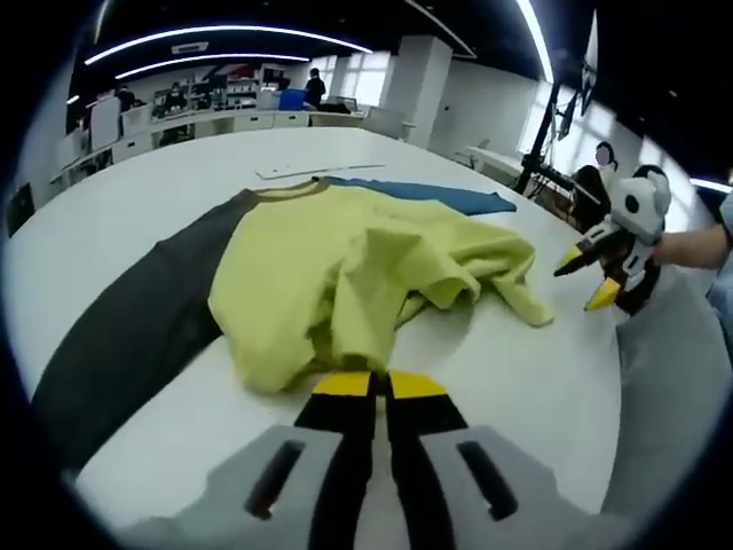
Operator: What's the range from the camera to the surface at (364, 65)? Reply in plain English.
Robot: From the lens, the surface at (364, 65) is about 442.6 cm away.
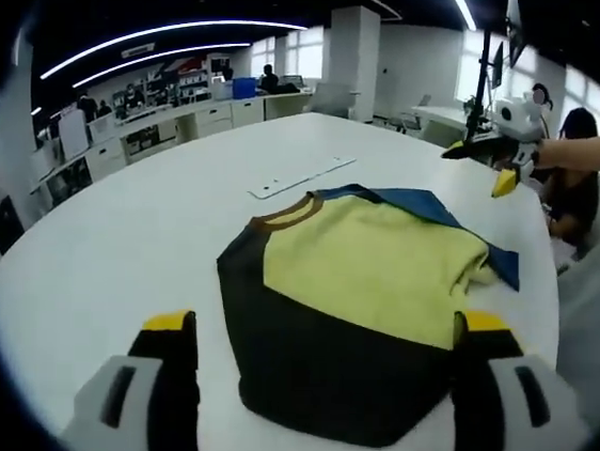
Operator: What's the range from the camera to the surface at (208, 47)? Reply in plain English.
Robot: From the lens, the surface at (208, 47) is about 470.2 cm away.
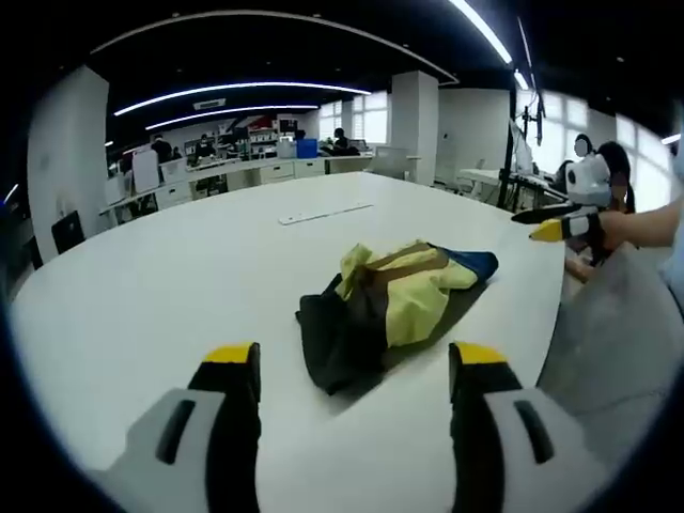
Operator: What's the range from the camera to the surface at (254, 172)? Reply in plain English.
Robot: From the lens, the surface at (254, 172) is about 234.2 cm away.
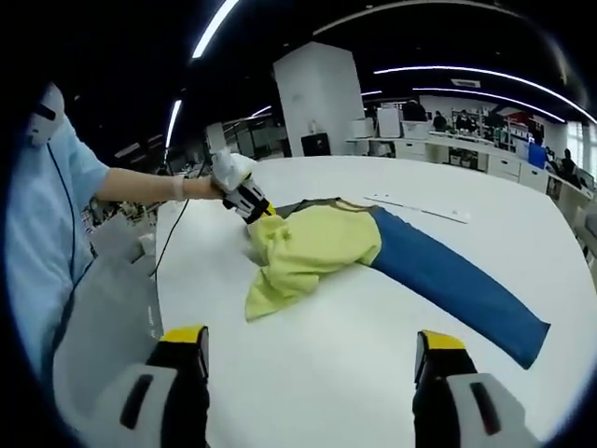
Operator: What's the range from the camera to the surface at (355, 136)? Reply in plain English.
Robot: From the lens, the surface at (355, 136) is about 240.0 cm away.
